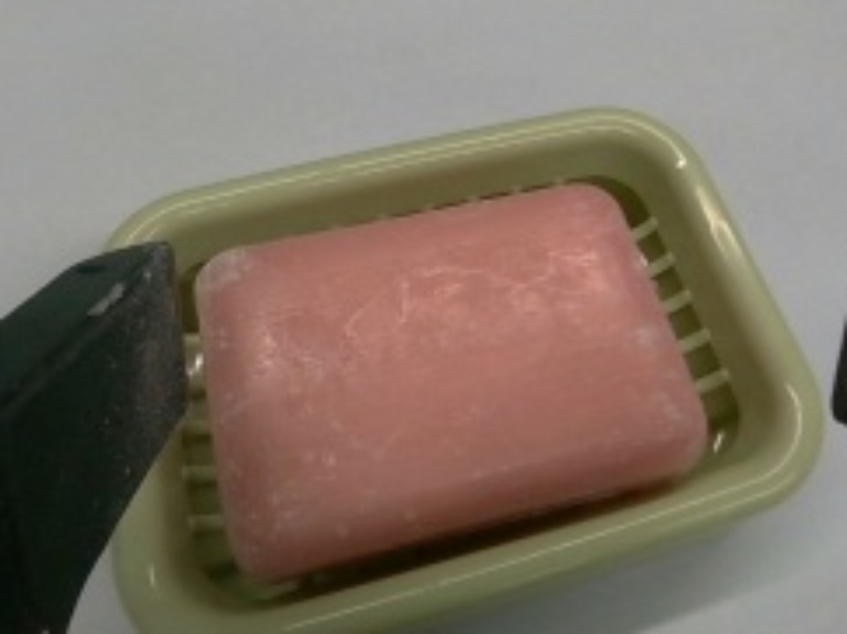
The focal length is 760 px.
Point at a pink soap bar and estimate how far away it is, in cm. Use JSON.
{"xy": [446, 366], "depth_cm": 12.0}
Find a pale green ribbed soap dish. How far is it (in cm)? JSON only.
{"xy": [757, 345], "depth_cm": 14.0}
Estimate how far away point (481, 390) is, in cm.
11.8
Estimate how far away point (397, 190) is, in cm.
15.6
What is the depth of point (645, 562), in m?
0.150
